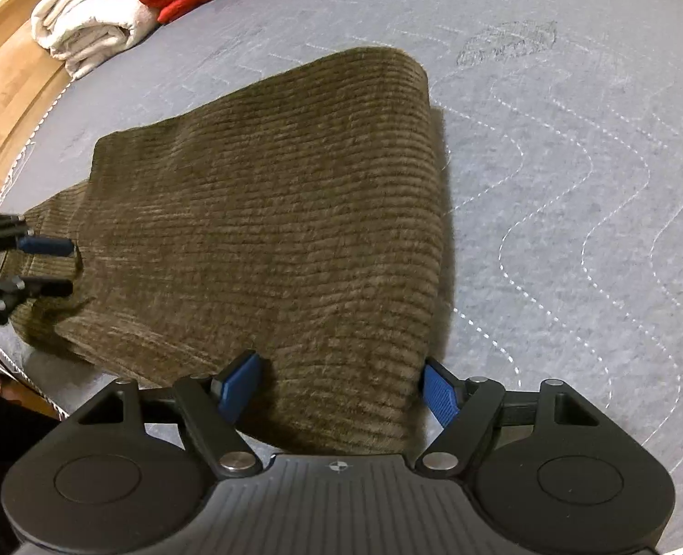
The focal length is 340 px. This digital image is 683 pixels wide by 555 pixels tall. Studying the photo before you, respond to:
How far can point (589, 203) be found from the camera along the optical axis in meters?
0.176

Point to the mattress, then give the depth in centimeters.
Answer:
(572, 167), 18.9 centimeters

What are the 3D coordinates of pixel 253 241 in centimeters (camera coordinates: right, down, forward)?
(-4.7, -1.9, 17.6)

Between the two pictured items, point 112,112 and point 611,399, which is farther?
point 112,112

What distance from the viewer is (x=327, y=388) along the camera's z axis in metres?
0.125

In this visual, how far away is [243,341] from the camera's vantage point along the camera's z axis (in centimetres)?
15.7

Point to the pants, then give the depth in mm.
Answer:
(270, 212), 179 mm

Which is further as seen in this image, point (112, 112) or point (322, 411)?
point (112, 112)

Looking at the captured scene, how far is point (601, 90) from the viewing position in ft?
0.669

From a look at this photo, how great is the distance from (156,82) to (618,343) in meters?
0.710

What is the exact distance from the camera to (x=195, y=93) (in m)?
0.388

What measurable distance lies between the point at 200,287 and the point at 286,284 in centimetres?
5.7

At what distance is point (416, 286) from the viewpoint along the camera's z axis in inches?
5.67

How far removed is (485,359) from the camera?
16.5cm

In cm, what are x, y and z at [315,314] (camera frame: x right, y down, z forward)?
(-1.1, 1.6, 14.7)

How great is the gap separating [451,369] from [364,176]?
0.109 m

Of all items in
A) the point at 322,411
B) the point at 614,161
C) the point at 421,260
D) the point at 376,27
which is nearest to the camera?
the point at 322,411

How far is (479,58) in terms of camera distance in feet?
0.842

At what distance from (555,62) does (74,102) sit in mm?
1235
